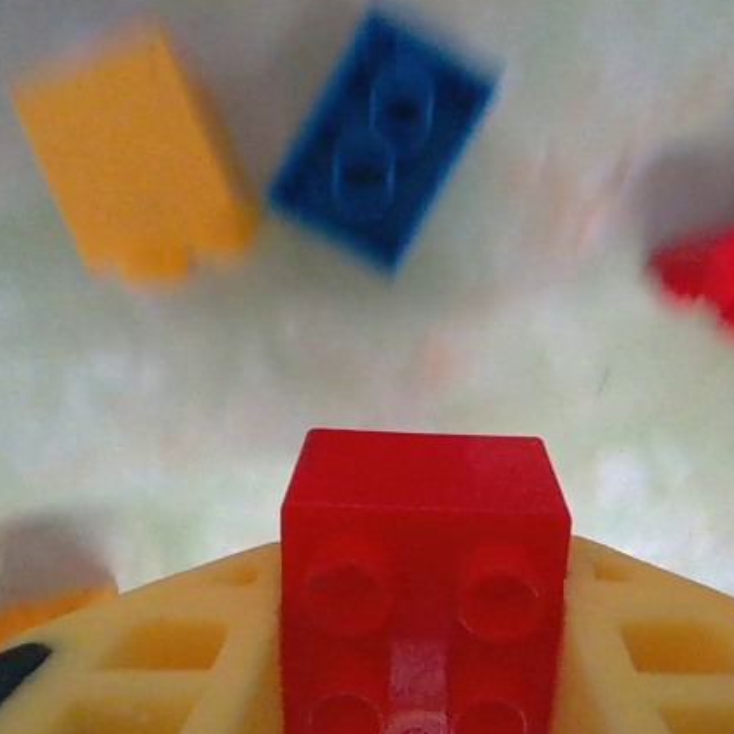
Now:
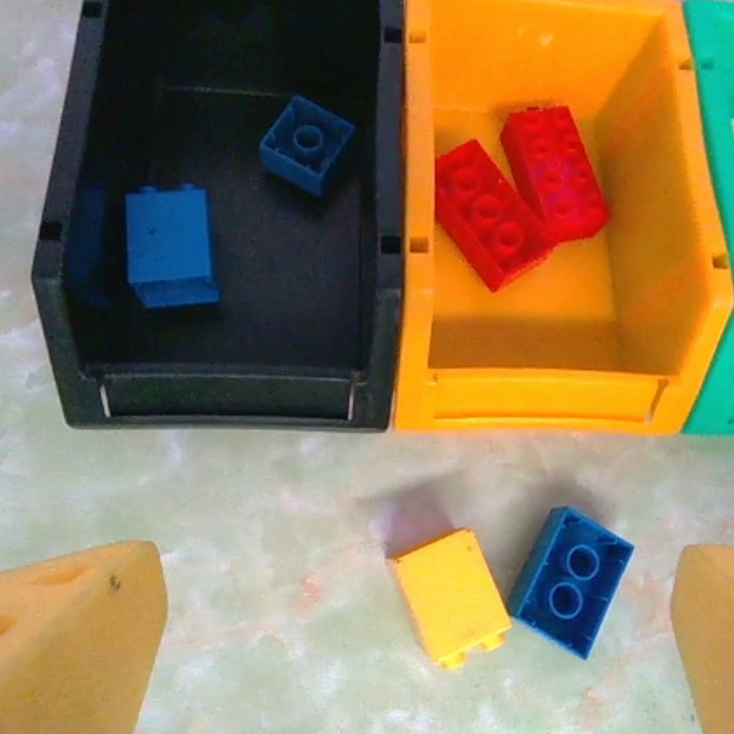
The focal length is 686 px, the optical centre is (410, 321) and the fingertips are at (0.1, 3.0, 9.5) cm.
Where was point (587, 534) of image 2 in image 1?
[413, 63]
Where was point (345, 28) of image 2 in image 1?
out of view
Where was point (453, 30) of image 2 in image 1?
out of view
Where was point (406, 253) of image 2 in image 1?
out of view
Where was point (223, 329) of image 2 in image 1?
out of view
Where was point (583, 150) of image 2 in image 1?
out of view
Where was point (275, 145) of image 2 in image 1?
out of view
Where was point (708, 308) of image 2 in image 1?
out of view
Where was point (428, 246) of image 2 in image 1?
out of view
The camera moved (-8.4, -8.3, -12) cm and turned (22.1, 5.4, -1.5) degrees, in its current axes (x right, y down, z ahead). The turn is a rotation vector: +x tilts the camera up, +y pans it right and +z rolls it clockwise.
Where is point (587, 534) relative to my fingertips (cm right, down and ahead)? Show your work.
Match in image 1: (413, 63)
Lens distortion: small
Corrected for the turn = (413, 63) rotated by (-22.1, -5.4, 1.5) degrees = (352, 338)
Shift in x = 352 − 587 = -235 px
Pixels from centre = 352 − 410 = -58 px
Depth = (focal length × move right − pixels from centre × move ahead) / shift = (686 × (-8.4) − (-58) × (-12)) / (-235) = (-5762.4 − 696) / (-235) = -6458.4 / (-235) = 27.5 cm
Right of the camera = (x − centre x) × depth / focal length = (587 − 410) × 27.5 / 686 = 7.1 cm
Down from the camera = (y − centre y) × depth / focal length = (534 − 321) × 27.5 / 686 = 8.5 cm
From the fingertips = (right, down, depth) − fingertips = (7.1, 8.5, 27.5) − (0.1, 3.0, 9.5) = (7.0, 5.5, 18.0) cm
If I closed now, would that point be between the fingertips? no
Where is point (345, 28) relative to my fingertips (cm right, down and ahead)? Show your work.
Match in image 1: out of view, so can't triangulate
Depth ≈ 29.2 cm
Right of the camera = (x − centre x) × depth / focal length = (345 − 410) × 29.2 / 686 = -2.8 cm
Down from the camera = (y − centre y) × depth / focal length = (28 − 321) × 29.2 / 686 = -12.5 cm
From the fingertips = (right, down, depth) − fingertips = (-2.8, -12.5, 29.2) − (0.1, 3.0, 9.5) = (-2.9, -15.5, 19.7) cm
If I closed now, would that point be between the fingertips? no
